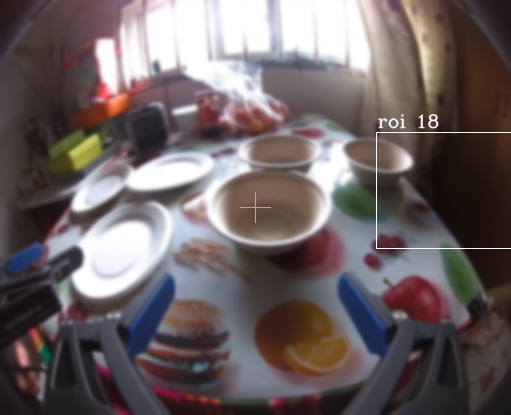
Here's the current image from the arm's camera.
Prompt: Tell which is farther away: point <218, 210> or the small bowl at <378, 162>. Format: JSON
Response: {"answer": "small bowl at <378, 162>"}

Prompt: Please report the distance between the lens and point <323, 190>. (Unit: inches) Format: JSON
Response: {"answer_in": 8.1}

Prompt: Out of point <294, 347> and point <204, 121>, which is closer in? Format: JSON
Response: {"answer": "point <294, 347>"}

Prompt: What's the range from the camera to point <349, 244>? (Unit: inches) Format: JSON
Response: {"answer_in": 8.1}

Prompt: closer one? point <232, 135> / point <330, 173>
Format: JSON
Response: {"answer": "point <330, 173>"}

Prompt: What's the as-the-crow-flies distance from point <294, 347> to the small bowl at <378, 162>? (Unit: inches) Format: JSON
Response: {"answer_in": 13.4}

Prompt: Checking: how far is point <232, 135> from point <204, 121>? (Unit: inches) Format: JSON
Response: {"answer_in": 3.7}

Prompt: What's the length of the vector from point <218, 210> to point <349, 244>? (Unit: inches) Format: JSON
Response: {"answer_in": 6.0}

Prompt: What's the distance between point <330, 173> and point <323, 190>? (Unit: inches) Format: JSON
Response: {"answer_in": 5.6}

